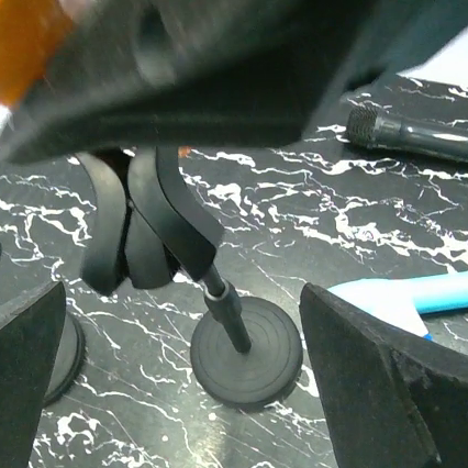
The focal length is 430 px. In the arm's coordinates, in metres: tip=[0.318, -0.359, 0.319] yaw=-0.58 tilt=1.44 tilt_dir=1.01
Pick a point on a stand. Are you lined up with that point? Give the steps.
Stand: at (245, 356)
Spot straight below the gripper: (182, 293)
Offset right in the picture ~ 0.015 m
Offset up in the picture ~ 0.063 m, after correcting for the viewing angle (in raw pixels, the point is below the landing spot)
Picture right, in the arm's axes = (cos(yaw), sin(yaw)) = (cos(-0.58), sin(-0.58)) = (0.836, -0.548)
Picture up, in the arm's axes = (-sin(yaw), cos(yaw)) = (0.548, 0.836)
Move = offset right * picture right + offset up * picture up = 0.015 * (0.836, -0.548) + 0.063 * (0.548, 0.836) = (0.047, 0.044) m
Target = tip + move = (0.318, -0.359) + (0.047, 0.044) = (0.365, -0.315) m
Length of the move = sqrt(0.047**2 + 0.044**2) = 0.064 m
Lined up (within 0.02 m)? 0.064 >= 0.02, so no
